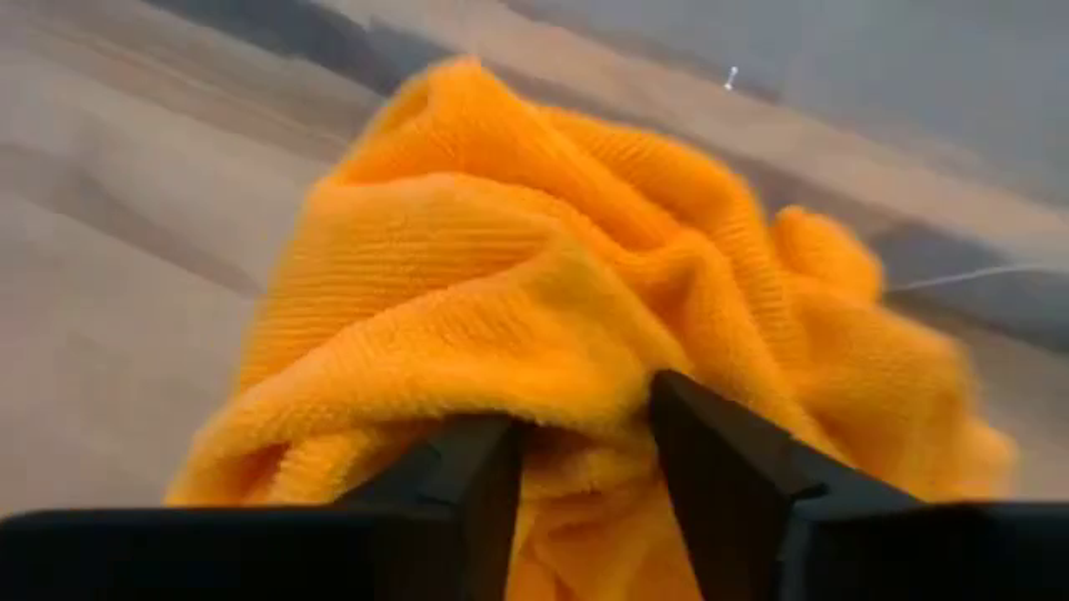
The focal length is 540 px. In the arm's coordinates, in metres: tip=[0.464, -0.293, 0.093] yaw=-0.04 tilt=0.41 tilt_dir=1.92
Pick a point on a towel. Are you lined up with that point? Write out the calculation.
Towel: at (537, 257)
Going straight down, the gripper lands at: (596, 393)
Gap right in the image ≈ -0.008 m
Gap up in the image ≈ 0.026 m
Image right, in the arm's axes = (cos(yaw), sin(yaw)) = (cos(-0.04), sin(-0.04)) = (0.999, -0.040)
Image up, in the arm's axes = (-sin(yaw), cos(yaw)) = (0.040, 0.999)
Move = gap right * image right + gap up * image up = -0.008 * (0.999, -0.040) + 0.026 * (0.040, 0.999) = (-0.007, 0.026) m
New position = tip + move = (0.464, -0.293) + (-0.007, 0.026) = (0.457, -0.267) m
Length of the move = sqrt((-0.007)^2 + 0.026^2) = 0.027 m
Lined up (within 0.02 m)? 0.027 >= 0.02, so no
